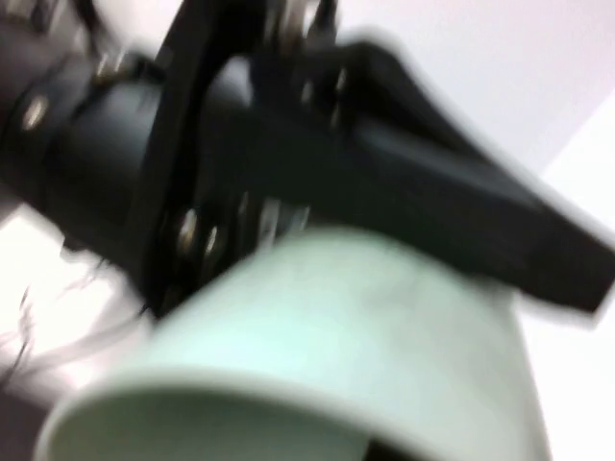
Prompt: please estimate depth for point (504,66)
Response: 33.7 in

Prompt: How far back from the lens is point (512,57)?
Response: 33.4 in

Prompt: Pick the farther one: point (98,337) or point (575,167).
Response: point (575,167)

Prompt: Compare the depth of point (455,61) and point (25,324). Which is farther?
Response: point (455,61)

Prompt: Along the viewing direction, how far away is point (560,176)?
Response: 39.2 in

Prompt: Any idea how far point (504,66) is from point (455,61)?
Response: 3.0 in

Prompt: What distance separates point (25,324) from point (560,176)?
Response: 33.6 in

